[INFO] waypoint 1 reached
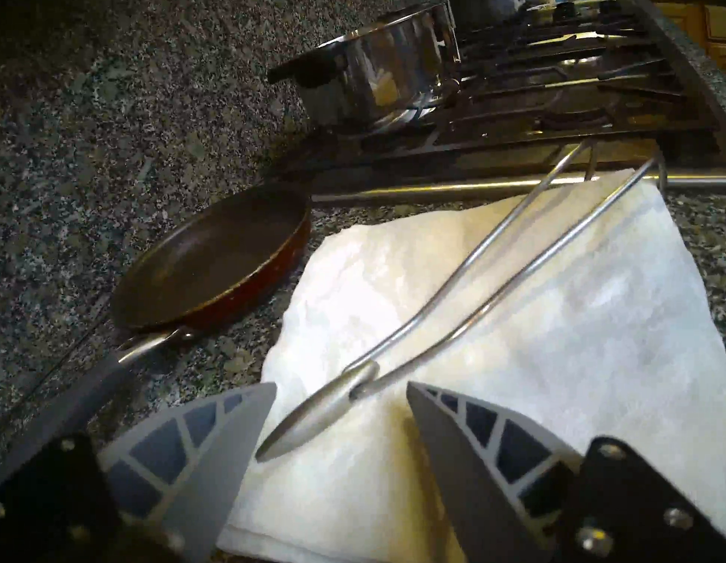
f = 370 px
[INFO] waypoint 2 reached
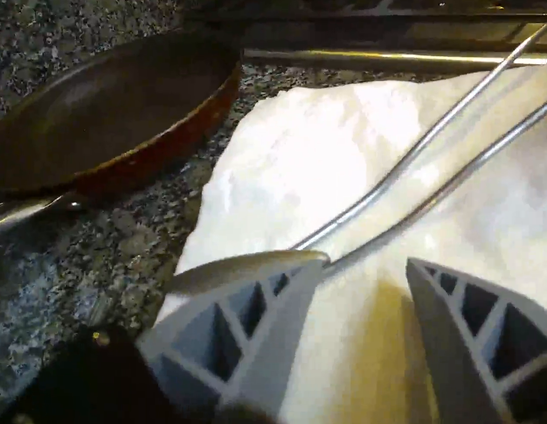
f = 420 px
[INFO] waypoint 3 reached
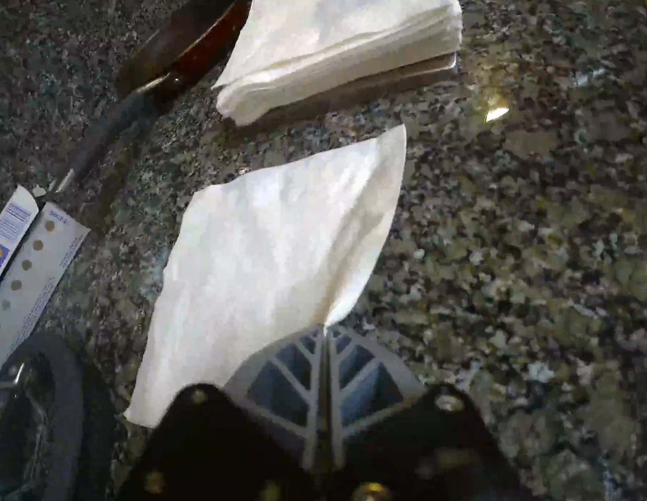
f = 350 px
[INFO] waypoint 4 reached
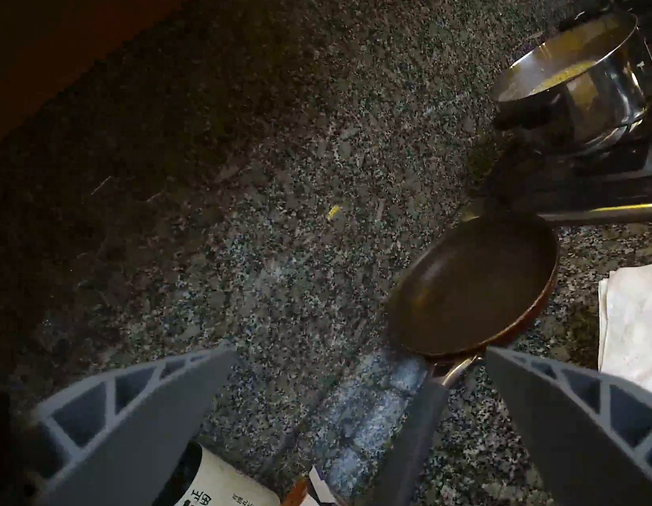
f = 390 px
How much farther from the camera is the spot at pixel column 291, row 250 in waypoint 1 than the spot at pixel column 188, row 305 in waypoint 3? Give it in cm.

7.2cm

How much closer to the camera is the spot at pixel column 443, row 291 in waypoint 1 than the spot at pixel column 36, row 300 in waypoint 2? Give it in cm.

8.4cm

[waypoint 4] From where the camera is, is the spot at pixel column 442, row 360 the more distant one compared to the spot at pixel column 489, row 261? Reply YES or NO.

NO

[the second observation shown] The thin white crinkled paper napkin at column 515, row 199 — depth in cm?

12.5cm

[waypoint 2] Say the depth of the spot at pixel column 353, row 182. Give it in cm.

16.0cm

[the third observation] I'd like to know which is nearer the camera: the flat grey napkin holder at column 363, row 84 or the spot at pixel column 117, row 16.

the flat grey napkin holder at column 363, row 84

